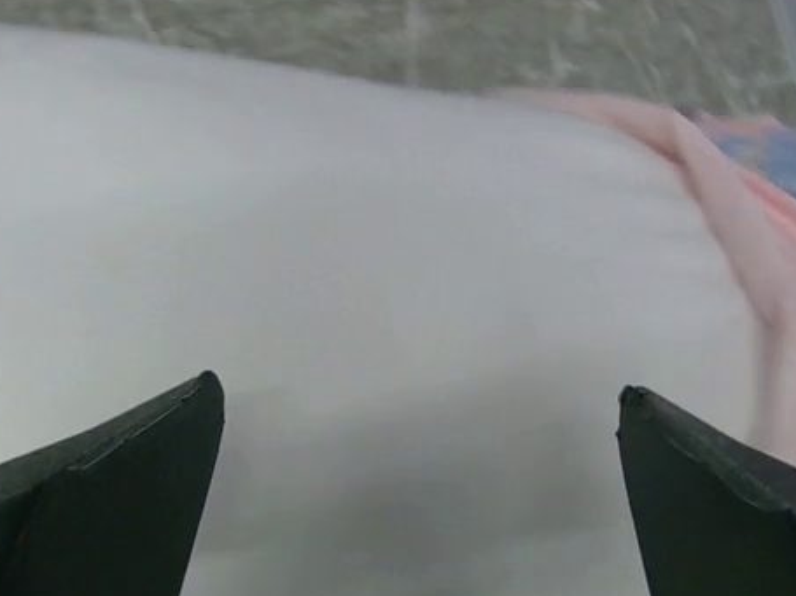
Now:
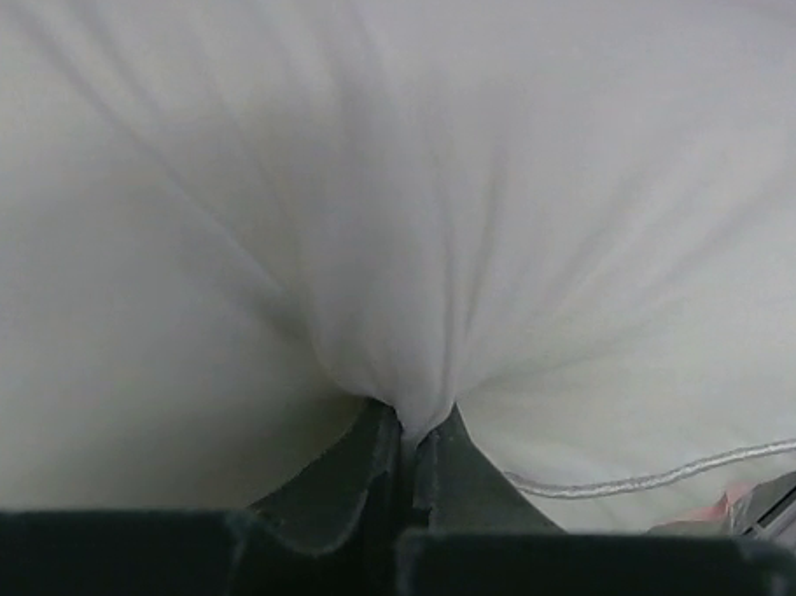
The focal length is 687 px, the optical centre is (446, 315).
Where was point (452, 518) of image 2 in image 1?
on the gripper
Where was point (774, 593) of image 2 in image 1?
on the gripper
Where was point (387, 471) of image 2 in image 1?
on the gripper
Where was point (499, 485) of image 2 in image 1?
on the gripper
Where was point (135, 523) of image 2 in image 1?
on the gripper
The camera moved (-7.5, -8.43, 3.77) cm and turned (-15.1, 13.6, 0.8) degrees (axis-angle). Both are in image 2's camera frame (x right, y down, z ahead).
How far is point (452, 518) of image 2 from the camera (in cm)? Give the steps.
Match in image 1: it moves with the camera, so can't triangulate
Depth by eye ≈ 7.8 cm
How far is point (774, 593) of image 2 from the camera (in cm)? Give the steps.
Match in image 1: it moves with the camera, so can't triangulate
Depth by eye ≈ 3.2 cm
